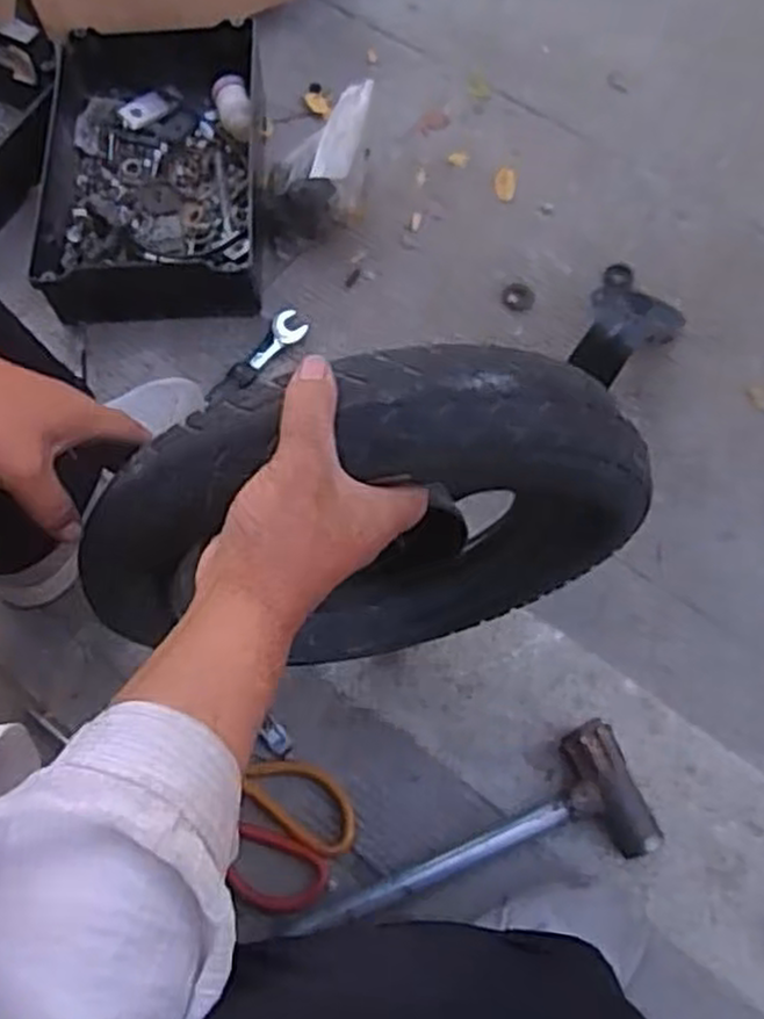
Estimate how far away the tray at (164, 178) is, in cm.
90.9
